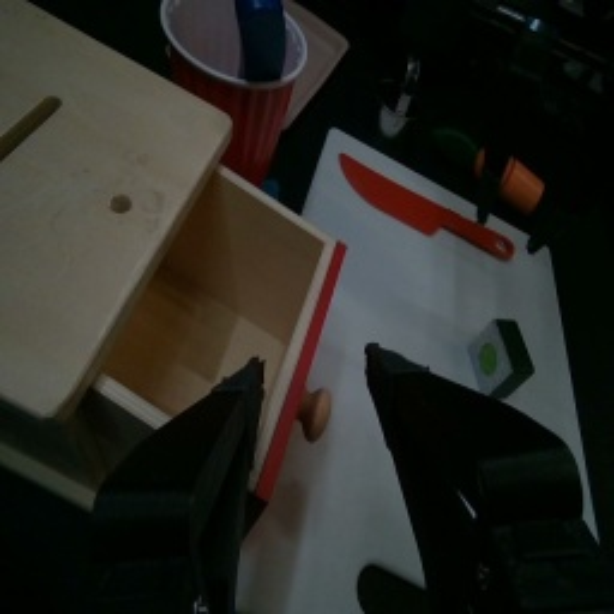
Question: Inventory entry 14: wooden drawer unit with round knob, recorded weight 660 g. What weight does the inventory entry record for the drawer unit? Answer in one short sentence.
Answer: The recorded weight is 660 g.

Question: How far into the scene is the surface at (598, 310), counting from the camera? Answer in a sentence.
Answer: The camera is 37 centimetres from the surface at (598, 310).

Question: How far into the scene is the surface at (188, 310), counting from the camera? Tell me briefly.
Answer: Roughly 24 centimetres from the viewpoint.

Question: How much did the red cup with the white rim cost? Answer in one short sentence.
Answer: I can't tell the cup's price from the photo.

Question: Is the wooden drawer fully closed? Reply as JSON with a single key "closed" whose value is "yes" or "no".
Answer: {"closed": "no"}

Question: For this image, determine the depth of the wooden box at (109, 229). Answer in a sentence.
Answer: It's about 14 centimetres away.

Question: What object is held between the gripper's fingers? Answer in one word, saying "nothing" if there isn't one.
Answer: Nothing

Question: Looking at this photo, what's the depth of the red toy knife at (420, 205)? Answer in a sentence.
Answer: Its depth is about 36 centimetres.

